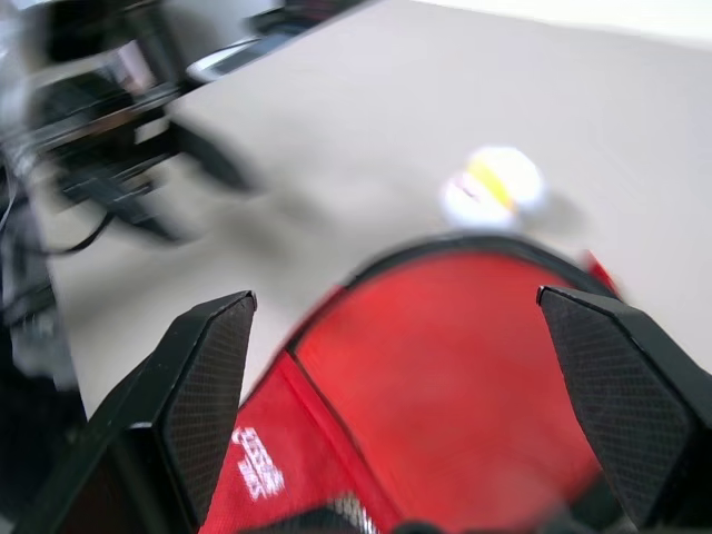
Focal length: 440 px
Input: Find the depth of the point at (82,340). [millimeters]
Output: About 321 millimeters
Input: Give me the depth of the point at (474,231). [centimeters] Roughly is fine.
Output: About 30 centimeters
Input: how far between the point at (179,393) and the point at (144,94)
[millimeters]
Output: About 232 millimeters
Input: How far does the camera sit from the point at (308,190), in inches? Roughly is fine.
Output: About 15 inches
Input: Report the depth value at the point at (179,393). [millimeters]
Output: About 64 millimeters
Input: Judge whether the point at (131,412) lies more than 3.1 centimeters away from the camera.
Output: Yes
